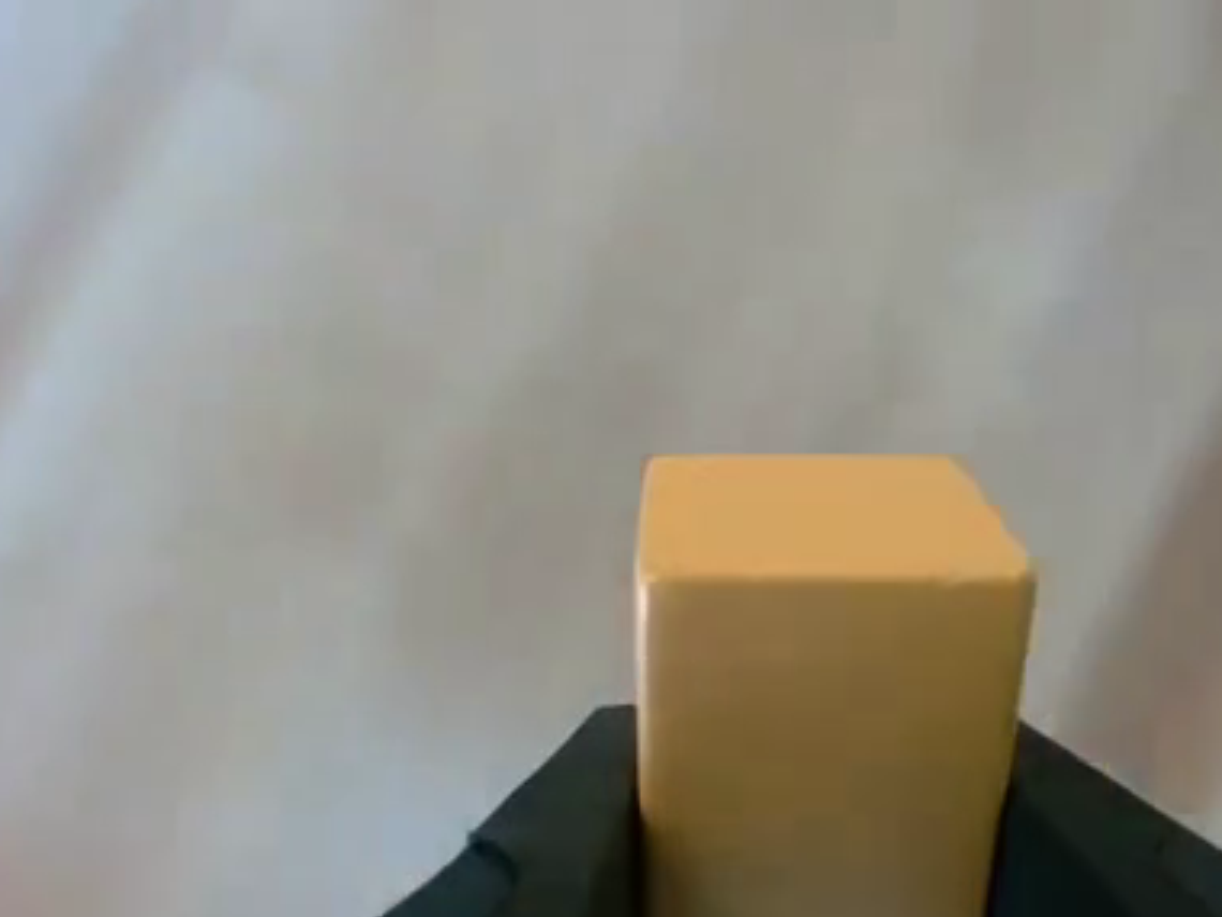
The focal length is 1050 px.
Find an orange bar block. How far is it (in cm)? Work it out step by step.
Location: (837, 574)
Edges: (641, 802), (998, 802)
Size in pixels = 998 - 641 = 357 px
Physical size ~ 2.8 cm
Depth = focal length * physical size / size in pixels = 1050 * 2.8 / 357 = 8.2 cm
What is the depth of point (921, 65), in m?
0.210
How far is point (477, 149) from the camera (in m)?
0.207
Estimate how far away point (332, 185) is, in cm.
20.6
